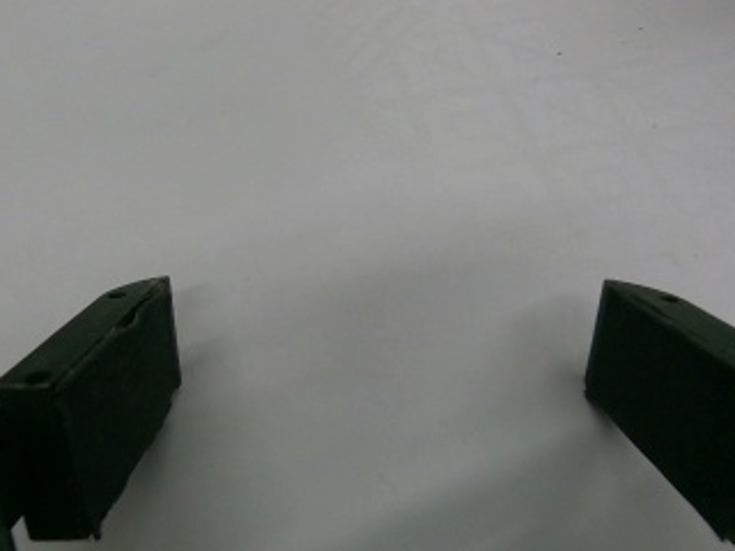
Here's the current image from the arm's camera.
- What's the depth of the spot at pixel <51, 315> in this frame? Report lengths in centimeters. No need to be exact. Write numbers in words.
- Thirteen centimetres.
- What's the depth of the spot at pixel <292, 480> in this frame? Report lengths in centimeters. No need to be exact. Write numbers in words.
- Twelve centimetres.
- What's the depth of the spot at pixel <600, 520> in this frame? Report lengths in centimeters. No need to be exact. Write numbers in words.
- Twelve centimetres.
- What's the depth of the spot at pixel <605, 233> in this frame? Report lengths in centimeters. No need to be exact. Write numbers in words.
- Seventeen centimetres.
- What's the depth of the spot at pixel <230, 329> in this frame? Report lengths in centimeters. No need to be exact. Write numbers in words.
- Thirteen centimetres.
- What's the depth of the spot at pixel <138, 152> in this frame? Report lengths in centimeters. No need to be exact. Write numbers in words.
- Sixteen centimetres.
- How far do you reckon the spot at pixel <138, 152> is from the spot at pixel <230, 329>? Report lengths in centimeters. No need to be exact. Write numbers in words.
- Seven centimetres.
